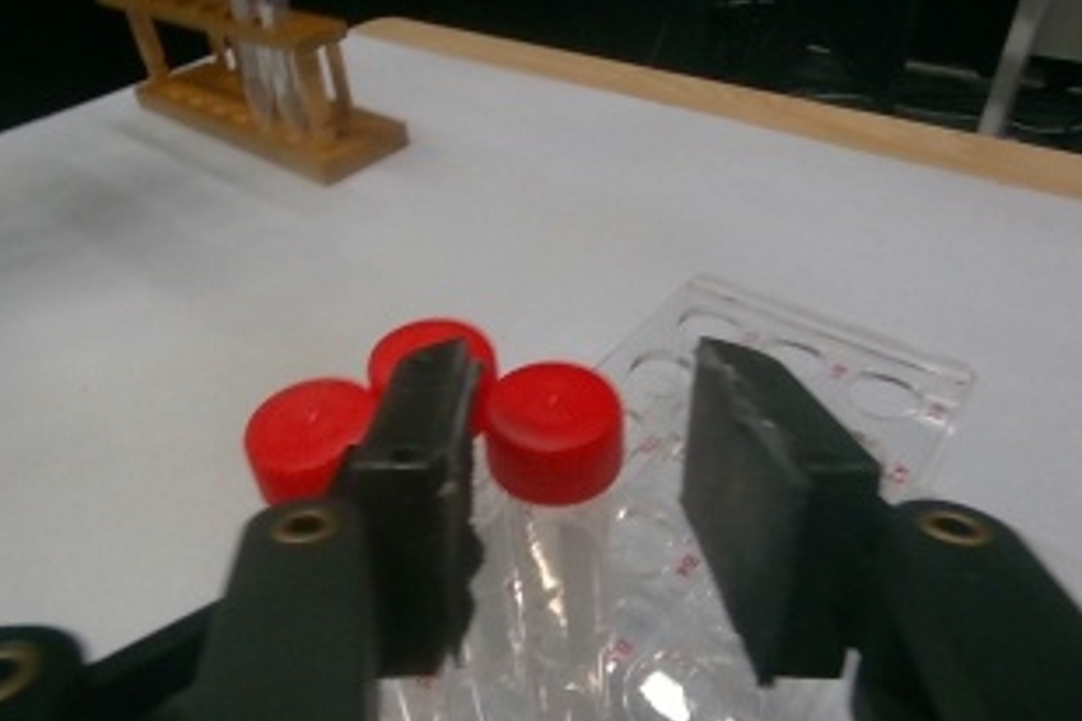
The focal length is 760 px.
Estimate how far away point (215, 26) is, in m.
0.443
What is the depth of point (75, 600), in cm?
24.3
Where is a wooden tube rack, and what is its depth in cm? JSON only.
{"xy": [344, 134], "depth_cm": 46.9}
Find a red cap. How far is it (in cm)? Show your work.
Pixel: (313, 418)
Edges: (264, 491), (340, 378)
Size in the image = √((340 − 264)² + (491 − 378)²) = 136 px
True size ≈ 1.7 cm
Depth = focal length × true size / size in the image = 760 × 1.7 / 136 = 9.5 cm
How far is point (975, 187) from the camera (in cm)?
38.7
